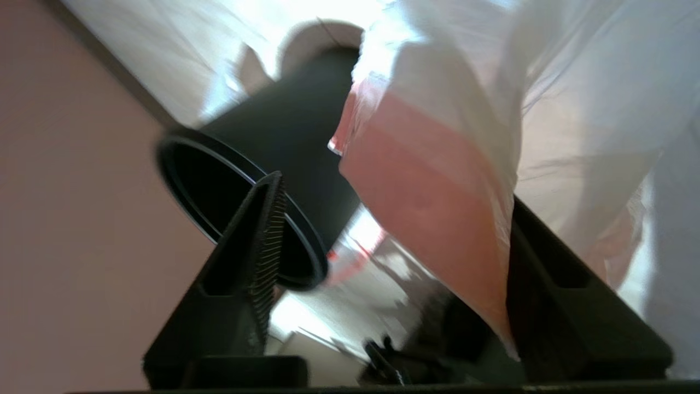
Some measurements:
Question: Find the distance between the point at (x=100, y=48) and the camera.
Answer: 86.0 cm

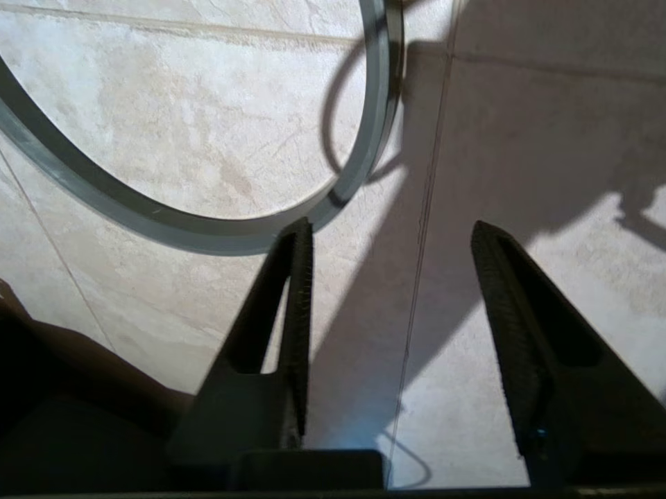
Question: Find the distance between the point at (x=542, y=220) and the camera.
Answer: 24.1 cm

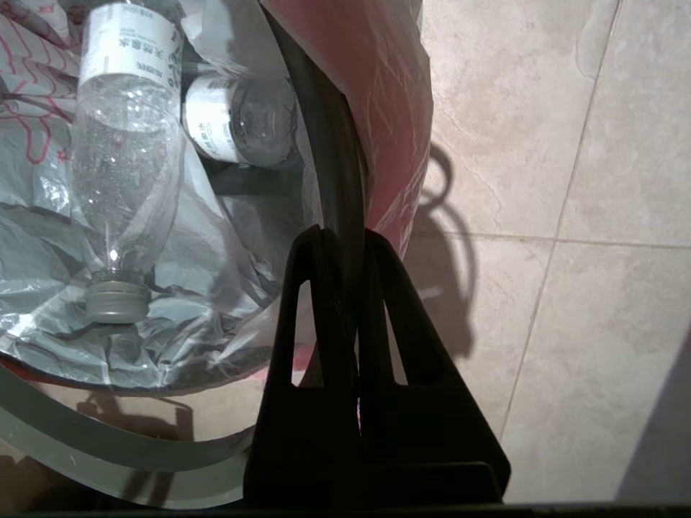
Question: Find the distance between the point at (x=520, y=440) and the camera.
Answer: 61.8 cm

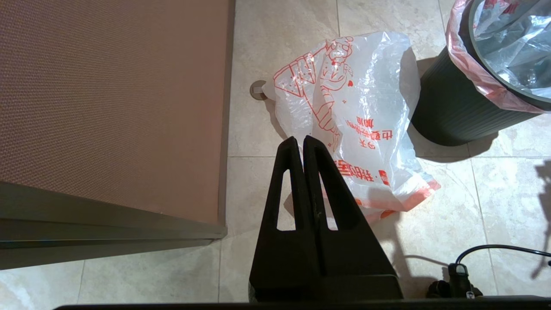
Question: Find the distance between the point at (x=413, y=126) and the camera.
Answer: 72.7 cm

